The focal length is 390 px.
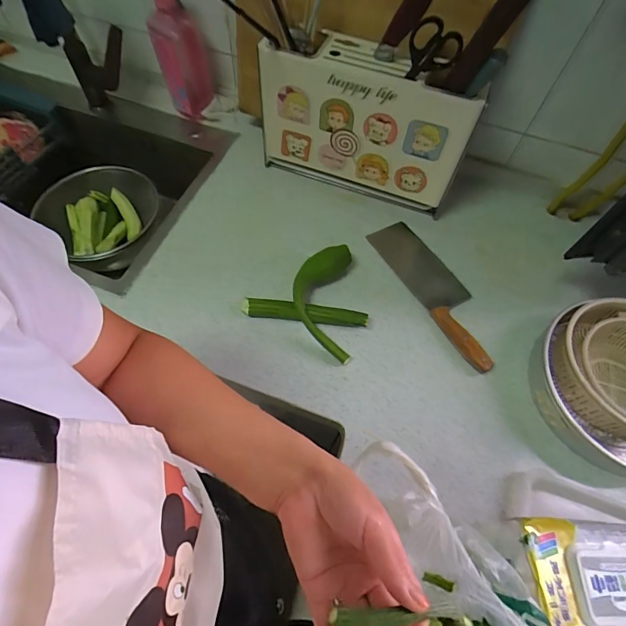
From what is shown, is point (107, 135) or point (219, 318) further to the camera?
point (107, 135)

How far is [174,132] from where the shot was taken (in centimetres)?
84.2

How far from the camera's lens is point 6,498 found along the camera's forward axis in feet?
0.556

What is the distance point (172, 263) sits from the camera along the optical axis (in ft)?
2.213

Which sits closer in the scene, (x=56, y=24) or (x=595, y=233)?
(x=595, y=233)

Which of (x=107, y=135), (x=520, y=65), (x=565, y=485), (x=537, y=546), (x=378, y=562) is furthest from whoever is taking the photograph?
(x=107, y=135)

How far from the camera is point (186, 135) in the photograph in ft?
2.713

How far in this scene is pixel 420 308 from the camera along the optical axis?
655 millimetres

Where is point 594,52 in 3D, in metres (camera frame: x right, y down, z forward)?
(0.435, -0.403, 0.596)

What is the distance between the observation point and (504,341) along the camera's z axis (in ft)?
2.047

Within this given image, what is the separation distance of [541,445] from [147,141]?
0.936 m

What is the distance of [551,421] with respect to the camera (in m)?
0.531

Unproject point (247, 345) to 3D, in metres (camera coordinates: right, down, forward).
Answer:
(-0.102, 0.051, 0.607)

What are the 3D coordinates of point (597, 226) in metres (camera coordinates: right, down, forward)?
(0.387, -0.118, 0.524)

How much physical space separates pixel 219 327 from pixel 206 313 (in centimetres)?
3.3

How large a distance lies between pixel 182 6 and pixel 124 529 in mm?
856

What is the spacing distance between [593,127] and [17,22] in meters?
1.233

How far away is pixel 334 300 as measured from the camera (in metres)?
0.653

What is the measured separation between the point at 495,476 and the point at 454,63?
563 millimetres

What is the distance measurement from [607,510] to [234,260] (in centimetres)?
65.7

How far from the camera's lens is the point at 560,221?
0.764 metres

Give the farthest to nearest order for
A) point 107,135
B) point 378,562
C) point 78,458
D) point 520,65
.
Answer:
1. point 107,135
2. point 520,65
3. point 378,562
4. point 78,458

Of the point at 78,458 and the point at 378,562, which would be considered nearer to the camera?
the point at 78,458
